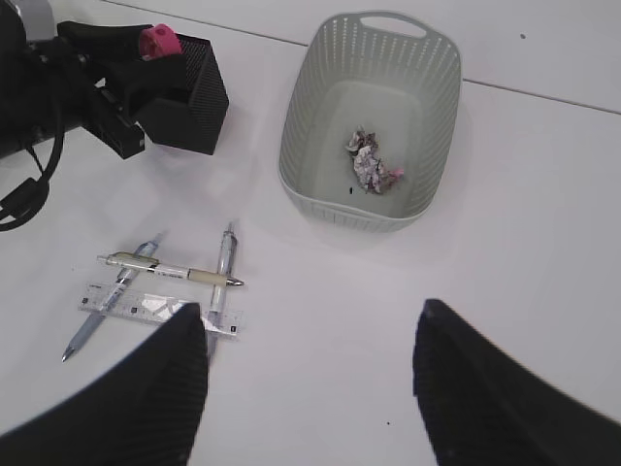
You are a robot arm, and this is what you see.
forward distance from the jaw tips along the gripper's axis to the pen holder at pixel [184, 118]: 36.3 cm
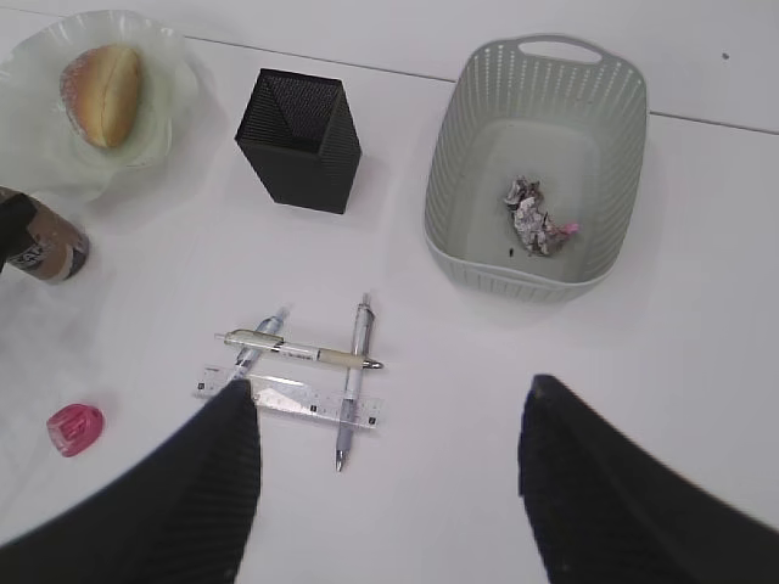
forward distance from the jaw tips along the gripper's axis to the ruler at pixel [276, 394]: 32.3 cm
